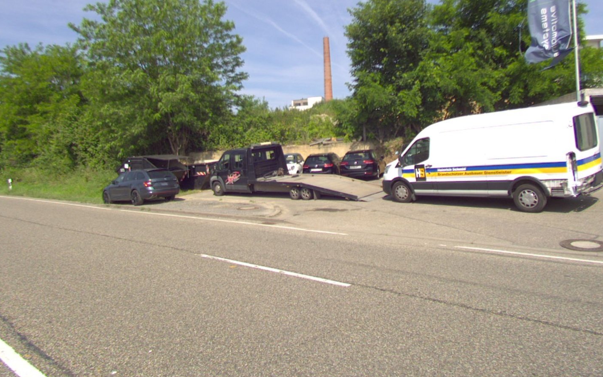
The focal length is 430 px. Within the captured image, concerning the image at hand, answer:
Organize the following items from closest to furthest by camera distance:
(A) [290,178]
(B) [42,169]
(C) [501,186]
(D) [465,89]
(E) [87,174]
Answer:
(C) [501,186]
(A) [290,178]
(D) [465,89]
(E) [87,174]
(B) [42,169]

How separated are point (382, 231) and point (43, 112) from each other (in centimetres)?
3680

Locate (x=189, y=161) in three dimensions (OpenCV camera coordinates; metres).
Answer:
(-7.15, -1.68, 26.92)

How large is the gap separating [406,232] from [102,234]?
23.2ft

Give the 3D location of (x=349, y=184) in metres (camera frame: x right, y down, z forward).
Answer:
(1.83, -0.18, 16.39)

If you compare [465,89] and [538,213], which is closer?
[538,213]

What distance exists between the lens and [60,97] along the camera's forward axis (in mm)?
36324

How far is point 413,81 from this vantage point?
23051mm

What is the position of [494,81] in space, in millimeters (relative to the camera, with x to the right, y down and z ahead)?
(9750, -5287, 21564)

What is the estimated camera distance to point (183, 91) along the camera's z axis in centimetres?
2220

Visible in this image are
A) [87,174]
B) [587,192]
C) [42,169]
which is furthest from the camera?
[42,169]

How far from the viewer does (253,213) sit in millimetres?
13467

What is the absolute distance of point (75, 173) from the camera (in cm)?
3003

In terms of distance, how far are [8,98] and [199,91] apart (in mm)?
20814

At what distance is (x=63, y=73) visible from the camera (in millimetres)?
37804

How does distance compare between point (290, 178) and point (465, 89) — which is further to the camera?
point (465, 89)

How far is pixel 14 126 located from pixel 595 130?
145 ft

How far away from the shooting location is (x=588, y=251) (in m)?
7.38

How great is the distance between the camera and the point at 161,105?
21.9 metres

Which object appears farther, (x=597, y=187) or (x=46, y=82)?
(x=46, y=82)

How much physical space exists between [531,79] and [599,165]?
490 inches

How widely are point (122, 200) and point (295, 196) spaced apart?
777cm

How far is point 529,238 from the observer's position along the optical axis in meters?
8.31
